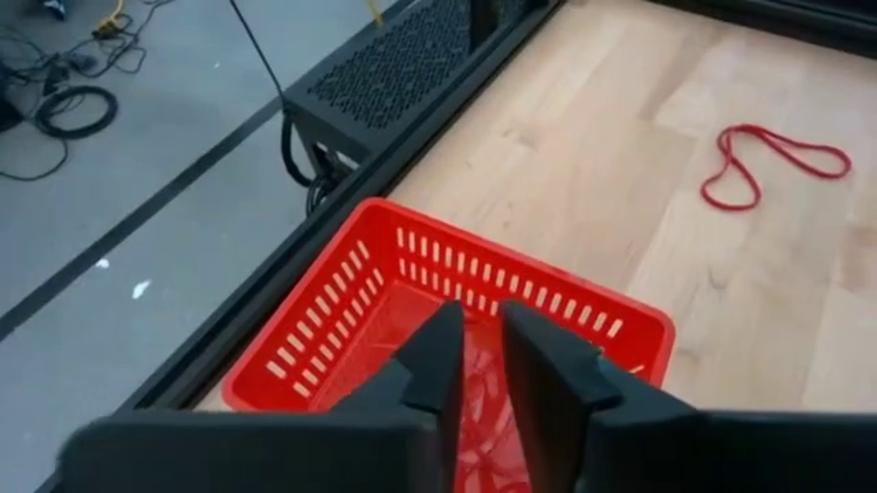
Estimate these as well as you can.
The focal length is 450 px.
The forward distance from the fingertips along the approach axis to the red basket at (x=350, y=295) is 10.9cm.
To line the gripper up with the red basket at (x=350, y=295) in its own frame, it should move 5.8cm left and 4.3cm down.
